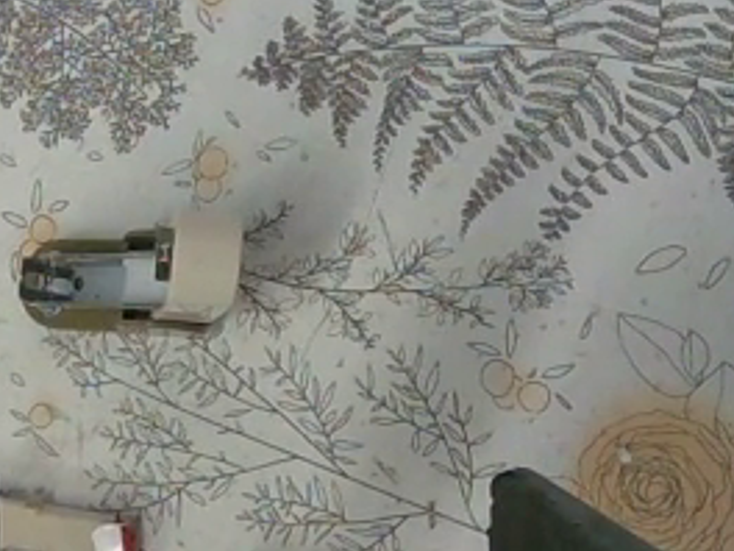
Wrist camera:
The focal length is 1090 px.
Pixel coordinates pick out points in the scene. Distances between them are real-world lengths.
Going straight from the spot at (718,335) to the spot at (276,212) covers 12 cm.
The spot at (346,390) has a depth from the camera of 30 cm.
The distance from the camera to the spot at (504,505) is 14 cm.
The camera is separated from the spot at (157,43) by 33 cm.
